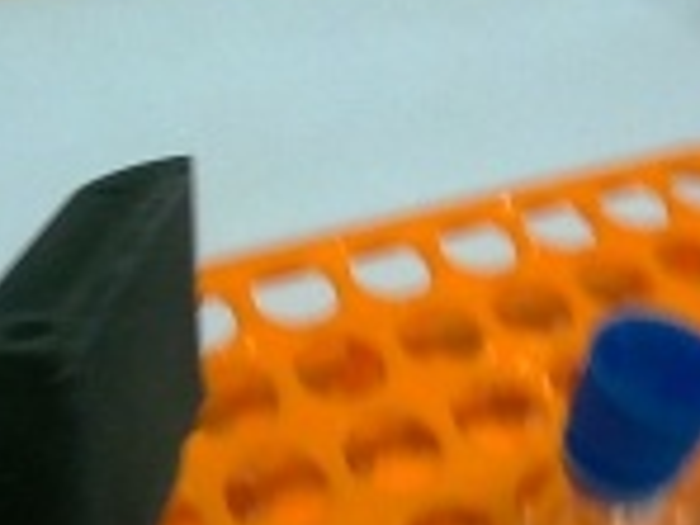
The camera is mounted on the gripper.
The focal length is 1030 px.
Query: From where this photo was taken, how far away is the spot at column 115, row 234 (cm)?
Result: 8.4 centimeters.
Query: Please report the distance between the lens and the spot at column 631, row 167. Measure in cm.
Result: 26.3 centimeters.
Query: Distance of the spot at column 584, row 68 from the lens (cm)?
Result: 39.9 centimeters.
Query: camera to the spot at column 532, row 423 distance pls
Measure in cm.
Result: 19.7 centimeters.
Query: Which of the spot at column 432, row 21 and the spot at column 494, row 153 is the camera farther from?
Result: The spot at column 432, row 21.
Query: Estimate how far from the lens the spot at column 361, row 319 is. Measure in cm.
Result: 21.4 centimeters.
